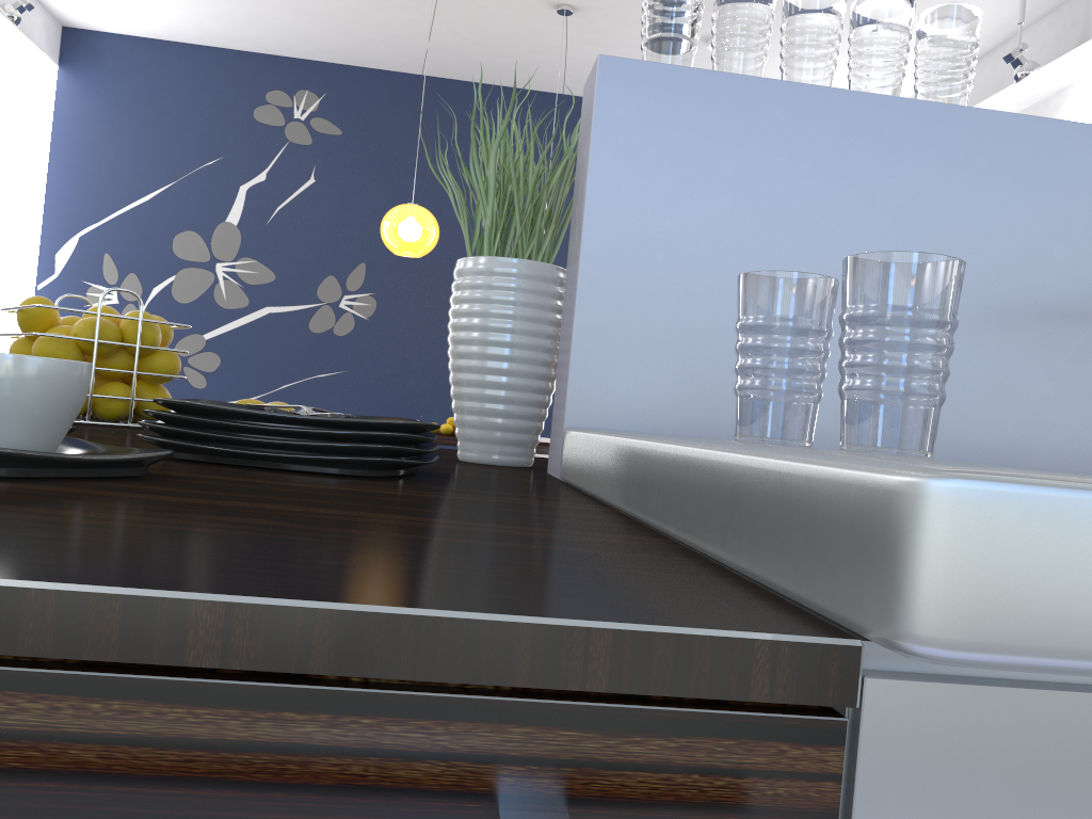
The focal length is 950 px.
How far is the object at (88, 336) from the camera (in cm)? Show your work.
Endpoints: (72, 335), (121, 335)
Actual size ≈ 6.3 cm
Size in pixels = 121 − 72 = 49 px
Depth = focal length × actual size ÷ size in pixels = 950 × 6.3 ÷ 49 = 122.1 cm
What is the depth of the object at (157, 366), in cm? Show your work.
Endpoints: (137, 366), (181, 366)
Actual size ≈ 5.9 cm
Size in pixels = 181 − 137 = 44 px
Depth = focal length × actual size ÷ size in pixels = 950 × 5.9 ÷ 44 = 127.4 cm
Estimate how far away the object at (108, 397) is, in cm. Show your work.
Endpoints: (109, 380), (109, 420)
Actual size ≈ 5.4 cm
Size in pixels = 420 − 380 = 40 px
Depth = focal length × actual size ÷ size in pixels = 950 × 5.4 ÷ 40 = 128.2 cm
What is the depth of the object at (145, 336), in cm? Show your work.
Endpoints: (134, 310), (134, 357)
Actual size ≈ 6.1 cm
Size in pixels = 357 − 310 = 47 px
Depth = focal length × actual size ÷ size in pixels = 950 × 6.1 ÷ 47 = 123.3 cm
